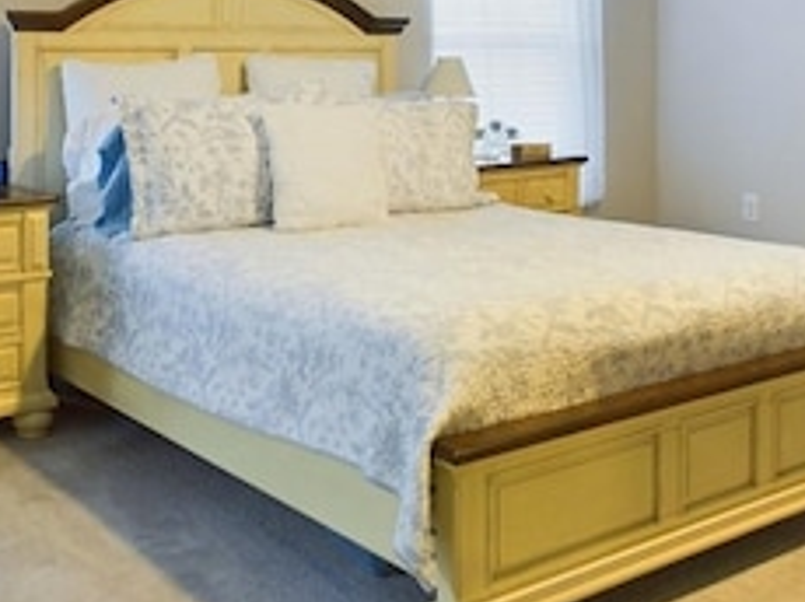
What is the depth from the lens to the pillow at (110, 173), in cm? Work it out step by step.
Opposite edges: (116, 124), (113, 235)
Actual size across the view ≈ 34.3 cm
Size in pixels = sqrt((116 - 113)^2 + (235 - 124)^2) = 111 px
Focal length ≈ 1220 px
Depth = focal length * actual size / size in pixels = 1220 * 34.3 / 111 = 377.0 cm
